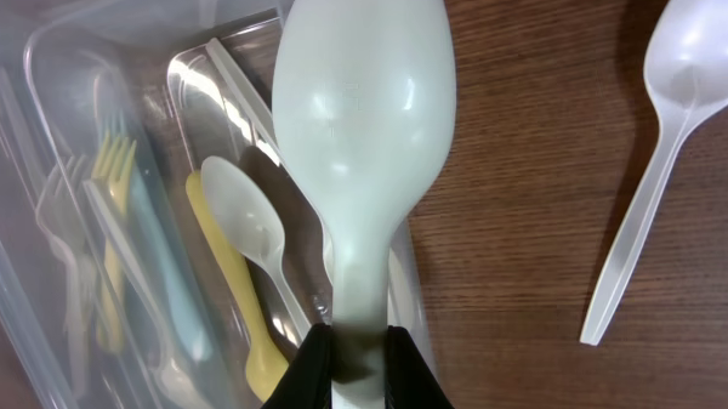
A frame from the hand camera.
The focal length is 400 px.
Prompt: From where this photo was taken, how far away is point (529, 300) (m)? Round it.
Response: 0.19

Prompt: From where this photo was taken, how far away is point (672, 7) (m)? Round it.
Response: 0.13

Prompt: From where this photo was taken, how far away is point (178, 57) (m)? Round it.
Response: 0.20

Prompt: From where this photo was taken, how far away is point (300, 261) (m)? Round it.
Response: 0.21

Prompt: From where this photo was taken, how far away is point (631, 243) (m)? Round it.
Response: 0.17

